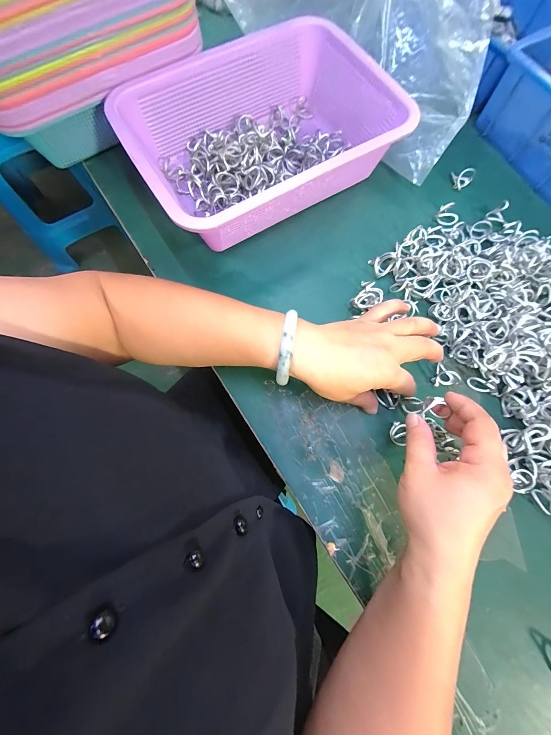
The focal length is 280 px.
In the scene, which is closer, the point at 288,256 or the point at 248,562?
the point at 248,562

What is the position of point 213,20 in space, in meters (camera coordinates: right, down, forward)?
(-0.109, -0.613, 0.498)

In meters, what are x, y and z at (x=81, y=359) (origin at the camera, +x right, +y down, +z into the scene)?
(-0.140, -0.006, 0.203)

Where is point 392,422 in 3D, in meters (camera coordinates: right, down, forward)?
(0.124, 0.058, 0.299)

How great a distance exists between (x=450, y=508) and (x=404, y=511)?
32 mm

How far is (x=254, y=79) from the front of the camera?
0.371 m

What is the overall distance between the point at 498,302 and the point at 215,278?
1.079ft

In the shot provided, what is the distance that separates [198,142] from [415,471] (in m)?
0.461

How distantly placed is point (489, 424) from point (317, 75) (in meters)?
0.487

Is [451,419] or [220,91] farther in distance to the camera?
[220,91]

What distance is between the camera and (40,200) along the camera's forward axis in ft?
4.493

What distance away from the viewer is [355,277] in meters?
0.348

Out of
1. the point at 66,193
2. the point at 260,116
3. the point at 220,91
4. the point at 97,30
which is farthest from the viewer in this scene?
the point at 66,193

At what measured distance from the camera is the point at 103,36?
0.284 metres

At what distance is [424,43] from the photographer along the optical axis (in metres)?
0.340

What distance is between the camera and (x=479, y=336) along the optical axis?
0.990 ft

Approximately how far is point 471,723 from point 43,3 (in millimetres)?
717

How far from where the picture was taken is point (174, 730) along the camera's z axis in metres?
0.119

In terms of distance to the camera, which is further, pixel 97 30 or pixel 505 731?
pixel 97 30

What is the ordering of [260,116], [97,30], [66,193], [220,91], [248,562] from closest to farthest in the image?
1. [248,562]
2. [97,30]
3. [220,91]
4. [260,116]
5. [66,193]

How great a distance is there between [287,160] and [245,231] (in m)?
0.124

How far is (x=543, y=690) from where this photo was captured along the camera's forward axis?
0.238 m

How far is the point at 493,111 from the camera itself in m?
0.387
